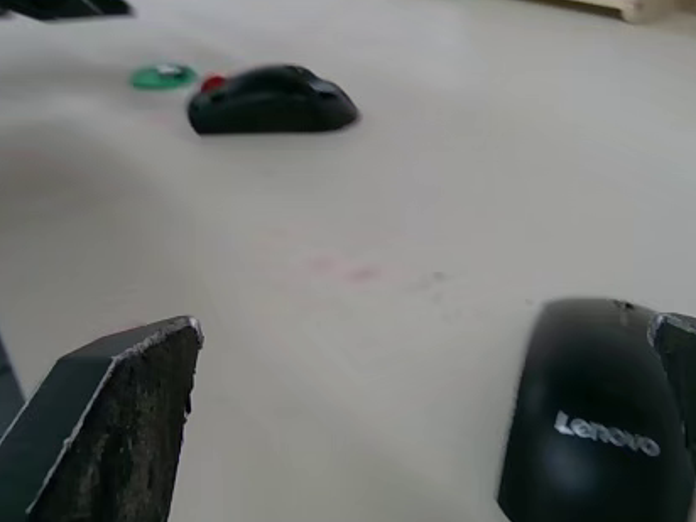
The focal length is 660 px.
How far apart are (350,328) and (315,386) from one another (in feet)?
0.113

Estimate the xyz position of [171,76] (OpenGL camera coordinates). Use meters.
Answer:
(-0.135, 0.141, -0.521)

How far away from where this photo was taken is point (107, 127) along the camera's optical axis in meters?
0.440

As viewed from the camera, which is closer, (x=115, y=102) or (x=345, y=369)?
(x=345, y=369)

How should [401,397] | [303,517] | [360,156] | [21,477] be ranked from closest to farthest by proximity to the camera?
[21,477]
[303,517]
[401,397]
[360,156]

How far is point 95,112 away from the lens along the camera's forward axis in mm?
466

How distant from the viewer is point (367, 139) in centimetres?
41.8

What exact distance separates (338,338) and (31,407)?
18.6 centimetres

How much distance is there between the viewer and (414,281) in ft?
0.931

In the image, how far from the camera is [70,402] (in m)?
0.068

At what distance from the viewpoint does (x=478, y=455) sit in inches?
7.93

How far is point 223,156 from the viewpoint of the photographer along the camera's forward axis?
400 millimetres

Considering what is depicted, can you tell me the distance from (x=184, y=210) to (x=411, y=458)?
194 millimetres

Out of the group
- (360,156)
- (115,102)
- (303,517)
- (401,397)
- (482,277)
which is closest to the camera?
(303,517)

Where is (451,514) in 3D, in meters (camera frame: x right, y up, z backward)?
(0.029, -0.071, -0.183)

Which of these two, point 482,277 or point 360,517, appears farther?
point 482,277

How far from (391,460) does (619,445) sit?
0.217 feet

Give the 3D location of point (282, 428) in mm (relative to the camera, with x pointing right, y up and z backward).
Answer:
(-21, -53, -212)

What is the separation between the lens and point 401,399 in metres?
0.223

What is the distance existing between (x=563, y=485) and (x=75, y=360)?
14.0cm

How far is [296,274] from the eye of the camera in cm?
28.9

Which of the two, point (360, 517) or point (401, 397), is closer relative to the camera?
point (360, 517)
